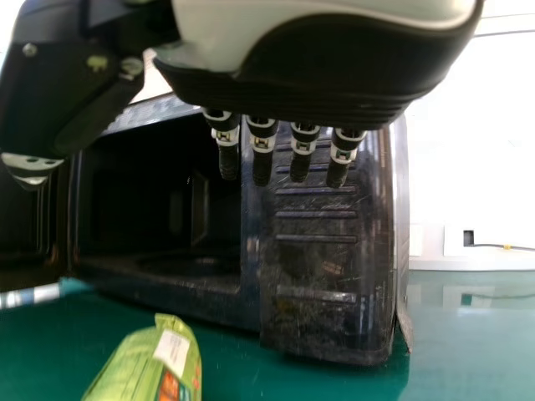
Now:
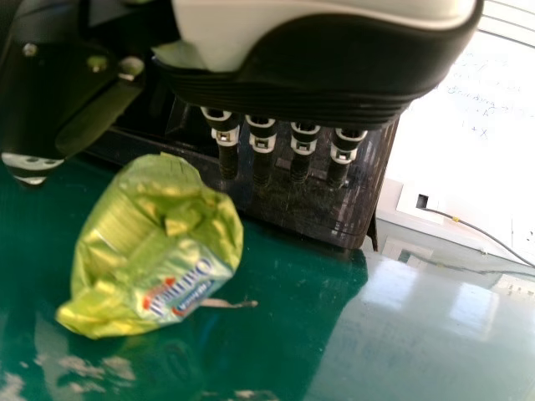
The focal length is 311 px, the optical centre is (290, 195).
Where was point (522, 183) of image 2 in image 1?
out of view
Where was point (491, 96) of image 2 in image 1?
[504, 102]
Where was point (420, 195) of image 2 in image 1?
[464, 232]
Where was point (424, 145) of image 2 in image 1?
[453, 177]
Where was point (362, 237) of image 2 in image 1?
[385, 348]
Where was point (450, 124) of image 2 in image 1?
[472, 146]
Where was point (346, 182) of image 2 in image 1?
[352, 297]
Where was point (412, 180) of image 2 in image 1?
[452, 218]
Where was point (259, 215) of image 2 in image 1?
[274, 346]
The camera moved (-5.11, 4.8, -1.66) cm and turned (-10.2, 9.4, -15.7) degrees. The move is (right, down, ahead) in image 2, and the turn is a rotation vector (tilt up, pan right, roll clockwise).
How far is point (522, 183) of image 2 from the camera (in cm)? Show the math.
In image 1: out of view, so can't triangulate
Estimated depth: about 61.9 cm
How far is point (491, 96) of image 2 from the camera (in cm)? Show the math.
In image 1: (504, 102)
Lens distortion: too large to triangulate
Estimated depth: about 66.2 cm
